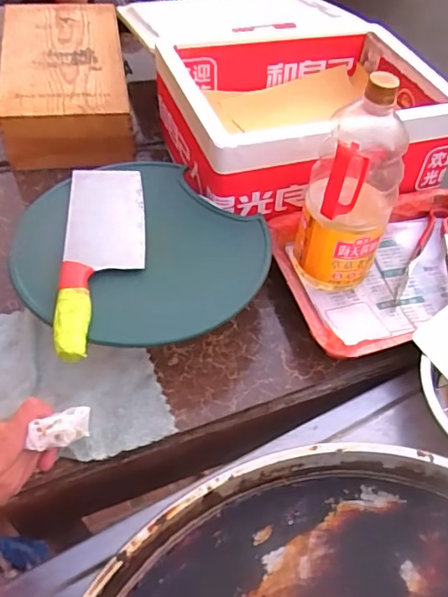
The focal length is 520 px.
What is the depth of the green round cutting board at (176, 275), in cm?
62.9
